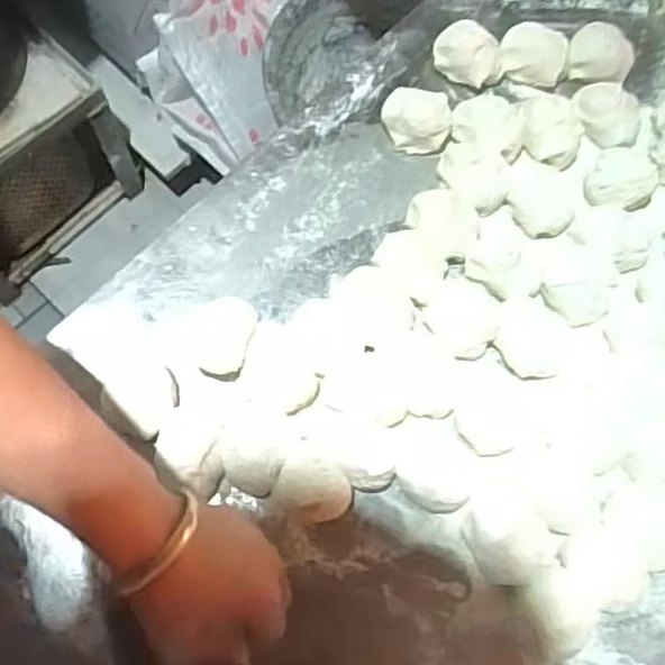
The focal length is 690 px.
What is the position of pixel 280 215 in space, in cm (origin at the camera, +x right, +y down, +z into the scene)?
(-3.9, -8.9, 51.7)

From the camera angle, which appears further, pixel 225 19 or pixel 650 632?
pixel 225 19

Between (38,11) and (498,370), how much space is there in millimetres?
1067

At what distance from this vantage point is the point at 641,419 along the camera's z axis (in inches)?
18.41

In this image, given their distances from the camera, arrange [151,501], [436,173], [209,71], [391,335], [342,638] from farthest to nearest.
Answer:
[209,71] > [436,173] > [391,335] > [342,638] > [151,501]

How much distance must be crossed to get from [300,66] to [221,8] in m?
0.149

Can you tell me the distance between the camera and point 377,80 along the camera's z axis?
561 millimetres

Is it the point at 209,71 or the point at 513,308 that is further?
the point at 209,71

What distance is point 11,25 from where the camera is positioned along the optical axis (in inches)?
41.99

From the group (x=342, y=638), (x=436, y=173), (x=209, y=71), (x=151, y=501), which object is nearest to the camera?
(x=151, y=501)

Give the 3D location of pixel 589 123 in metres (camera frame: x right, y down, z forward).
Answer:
(0.199, -0.162, 0.531)

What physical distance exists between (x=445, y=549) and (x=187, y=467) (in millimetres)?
176

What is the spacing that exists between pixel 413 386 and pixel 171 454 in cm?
16.8

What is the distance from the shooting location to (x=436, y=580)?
1.454 ft

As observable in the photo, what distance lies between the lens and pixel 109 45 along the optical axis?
1.181 meters

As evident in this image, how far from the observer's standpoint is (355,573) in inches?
17.43

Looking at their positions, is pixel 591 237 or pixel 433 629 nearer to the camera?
pixel 433 629

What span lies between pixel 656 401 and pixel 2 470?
0.404 meters

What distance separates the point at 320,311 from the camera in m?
0.479

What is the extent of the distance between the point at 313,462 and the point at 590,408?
198mm

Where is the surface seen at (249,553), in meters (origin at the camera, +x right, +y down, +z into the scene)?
(-0.045, 0.120, 0.372)

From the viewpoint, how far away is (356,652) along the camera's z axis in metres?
0.429

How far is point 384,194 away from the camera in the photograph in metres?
0.527
